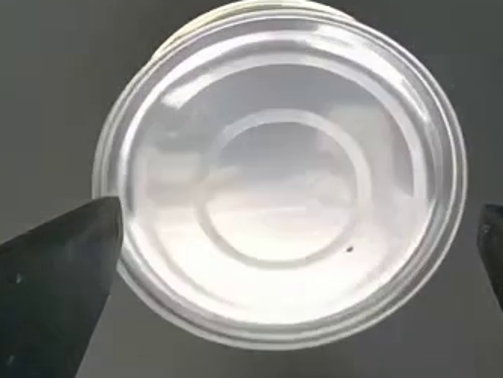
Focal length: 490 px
The straight-line distance between the gripper tips and the pale-topped round metal tin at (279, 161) is 1.4 centimeters.
